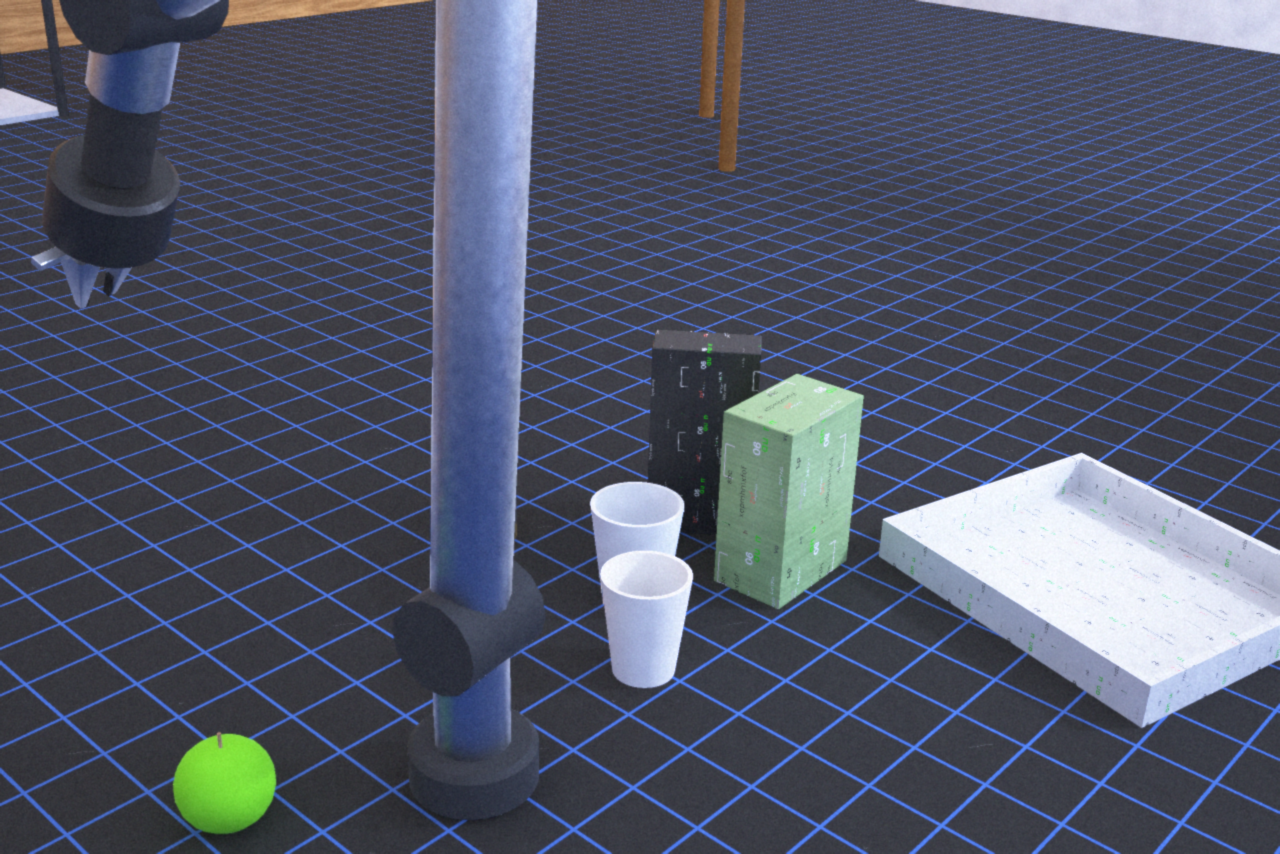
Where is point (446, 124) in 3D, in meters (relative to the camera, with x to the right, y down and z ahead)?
(-0.098, -0.153, 0.709)

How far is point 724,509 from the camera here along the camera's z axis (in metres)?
1.122

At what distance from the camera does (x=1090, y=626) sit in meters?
1.105

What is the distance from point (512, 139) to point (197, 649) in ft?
1.742

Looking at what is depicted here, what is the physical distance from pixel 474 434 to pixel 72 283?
1.135 feet

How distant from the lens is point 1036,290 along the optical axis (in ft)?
5.981

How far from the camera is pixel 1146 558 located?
1.203 metres

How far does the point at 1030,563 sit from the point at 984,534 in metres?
0.056

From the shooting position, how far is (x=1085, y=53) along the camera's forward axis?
132.33 inches

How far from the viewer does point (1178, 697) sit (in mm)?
1008

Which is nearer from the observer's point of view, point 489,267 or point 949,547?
point 489,267

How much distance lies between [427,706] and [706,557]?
298 mm

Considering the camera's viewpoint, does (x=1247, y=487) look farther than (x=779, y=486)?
Yes

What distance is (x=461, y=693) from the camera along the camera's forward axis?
0.844m

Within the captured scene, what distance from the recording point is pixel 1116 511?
127.8 centimetres

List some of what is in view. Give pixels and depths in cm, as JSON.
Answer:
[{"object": "cup", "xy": [645, 619], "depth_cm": 98.7}, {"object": "box", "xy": [696, 414], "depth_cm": 117.7}]

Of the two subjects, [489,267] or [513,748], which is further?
[513,748]

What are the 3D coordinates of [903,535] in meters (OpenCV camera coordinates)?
(0.219, 0.090, 1.167)
